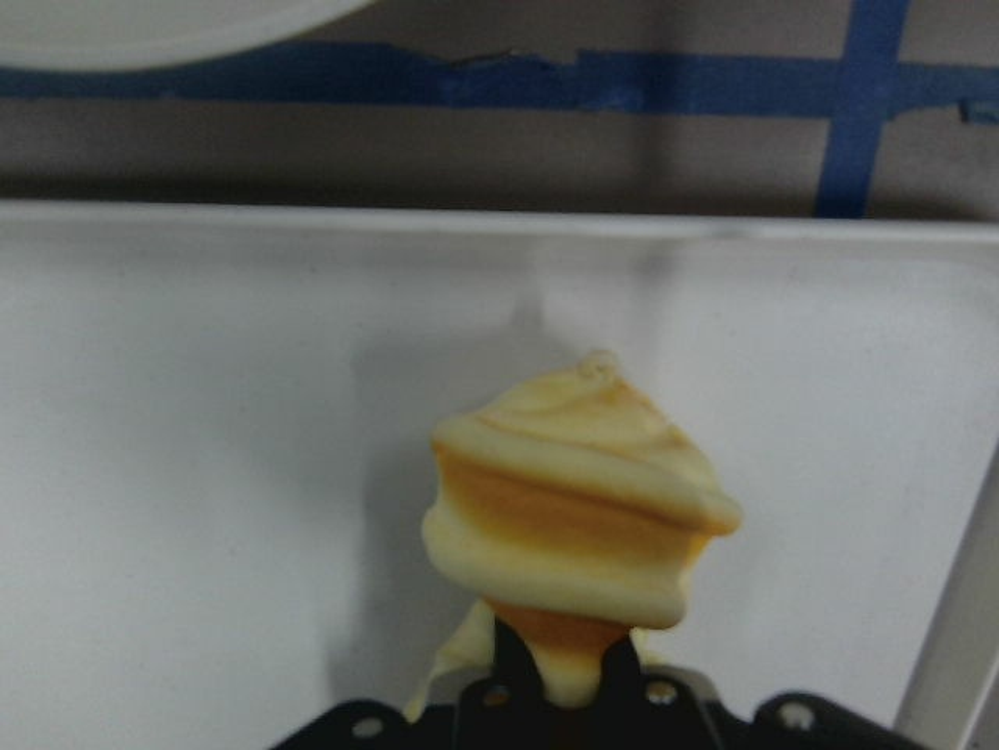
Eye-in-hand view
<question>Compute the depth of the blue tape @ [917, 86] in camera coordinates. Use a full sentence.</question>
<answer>The image puts the blue tape @ [917, 86] at a depth of 0.128 m.</answer>
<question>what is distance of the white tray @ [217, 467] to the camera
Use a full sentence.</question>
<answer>The camera is separated from the white tray @ [217, 467] by 0.156 m.</answer>
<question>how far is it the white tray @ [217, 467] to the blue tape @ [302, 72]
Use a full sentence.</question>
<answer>The white tray @ [217, 467] and the blue tape @ [302, 72] are 0.083 m apart.</answer>
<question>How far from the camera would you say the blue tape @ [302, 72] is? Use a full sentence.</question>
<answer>The camera's distance to the blue tape @ [302, 72] comes out to 0.125 m.</answer>
